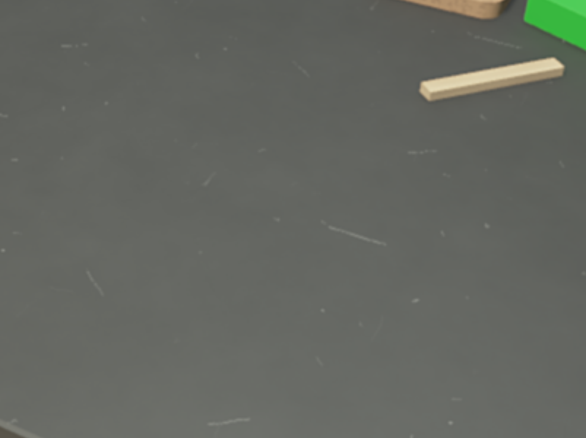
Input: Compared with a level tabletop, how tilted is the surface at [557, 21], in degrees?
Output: about 90 deg
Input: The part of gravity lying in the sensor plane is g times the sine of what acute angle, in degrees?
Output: about 52 deg
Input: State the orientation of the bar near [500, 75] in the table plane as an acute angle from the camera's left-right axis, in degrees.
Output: about 23 deg
